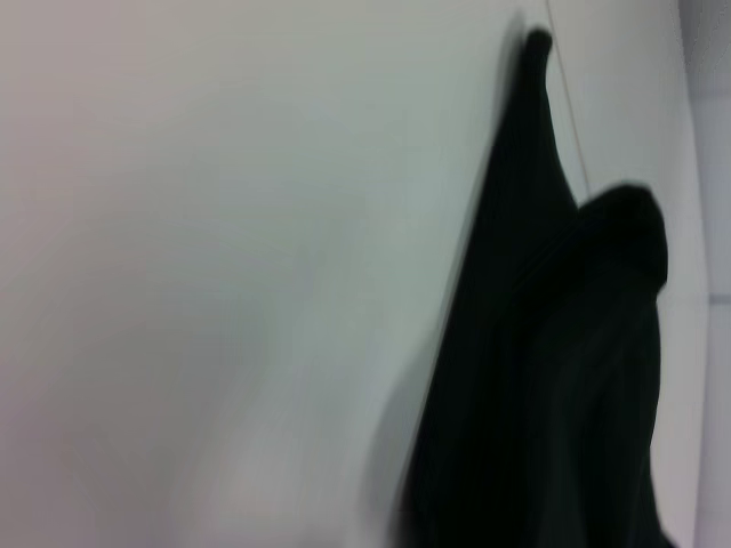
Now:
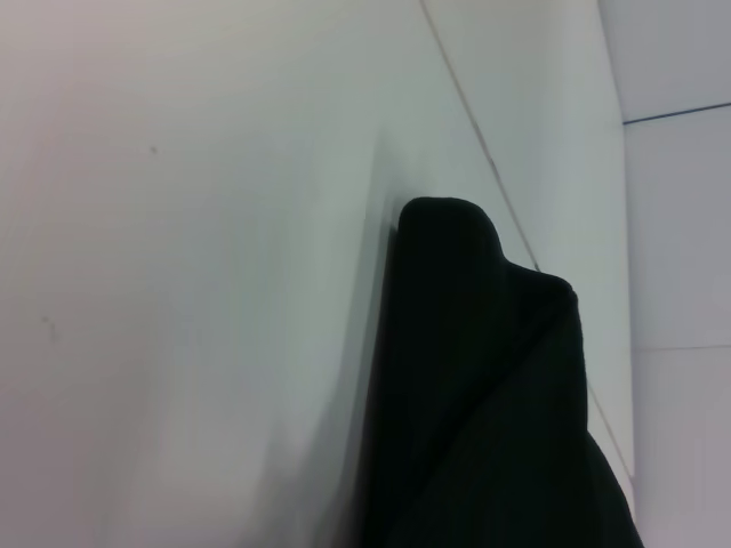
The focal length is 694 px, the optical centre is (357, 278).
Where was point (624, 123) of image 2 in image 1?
[710, 297]
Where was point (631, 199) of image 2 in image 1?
[710, 366]
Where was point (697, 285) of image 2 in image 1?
out of view
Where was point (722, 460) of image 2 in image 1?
out of view
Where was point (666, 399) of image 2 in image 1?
out of view
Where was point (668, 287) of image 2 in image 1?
out of view
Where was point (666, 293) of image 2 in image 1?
out of view
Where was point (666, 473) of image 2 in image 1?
out of view
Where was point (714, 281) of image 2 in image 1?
out of view
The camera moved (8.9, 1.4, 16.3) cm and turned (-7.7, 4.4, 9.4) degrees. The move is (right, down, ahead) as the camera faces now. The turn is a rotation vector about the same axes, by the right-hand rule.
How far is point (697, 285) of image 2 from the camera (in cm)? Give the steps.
Match in image 1: out of view, so can't triangulate
Depth by eye ≈ 93.3 cm
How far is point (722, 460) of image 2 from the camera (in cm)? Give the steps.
Match in image 1: out of view, so can't triangulate
Depth by eye ≈ 82.1 cm
